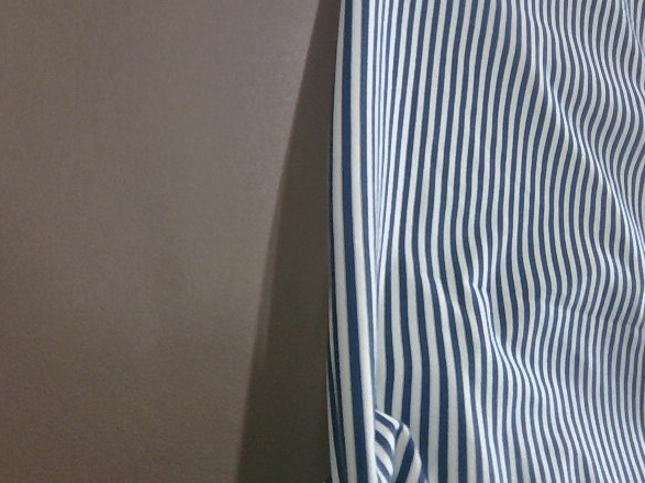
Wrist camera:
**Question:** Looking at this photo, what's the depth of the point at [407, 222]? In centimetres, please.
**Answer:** 19.4

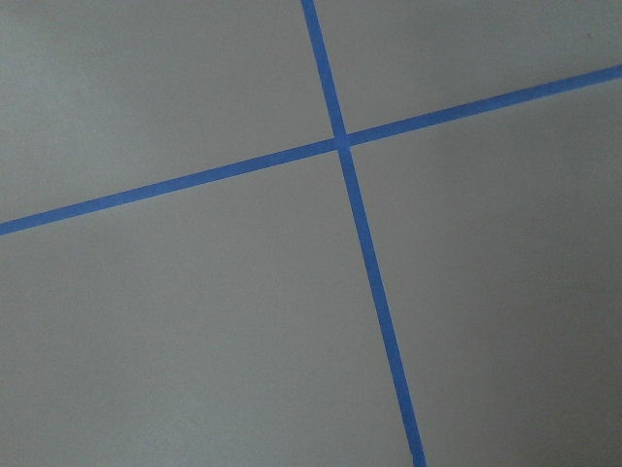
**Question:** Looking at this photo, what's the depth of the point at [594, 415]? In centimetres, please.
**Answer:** 34.1

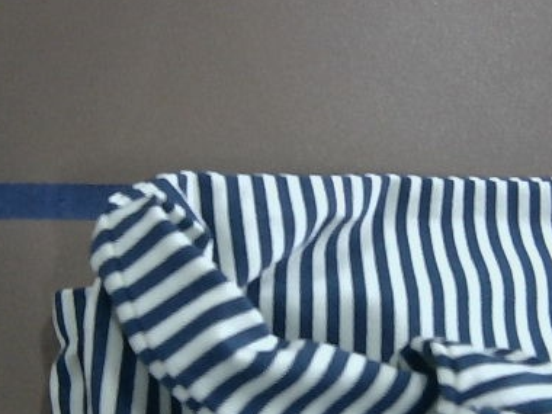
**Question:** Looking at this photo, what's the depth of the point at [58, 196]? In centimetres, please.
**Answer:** 18.0

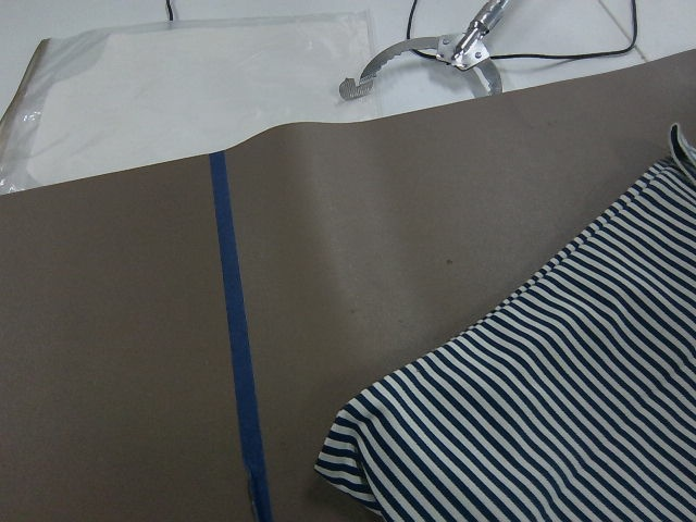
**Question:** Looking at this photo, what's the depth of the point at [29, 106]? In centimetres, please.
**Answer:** 49.9

